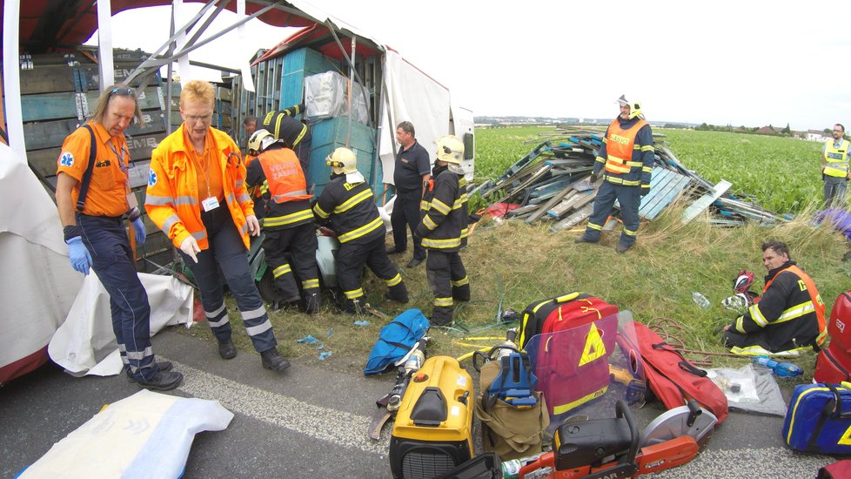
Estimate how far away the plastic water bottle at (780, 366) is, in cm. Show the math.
Endpoints: (752, 360), (802, 374)
True span: about 41.4 cm
Span in pixels = sqrt((802 - 752)^2 + (374 - 360)^2) = 52 px
Focal length: about 490 px
Depth = focal length * true span / span in pixels = 490 * 41.4 / 52 = 390.1 cm
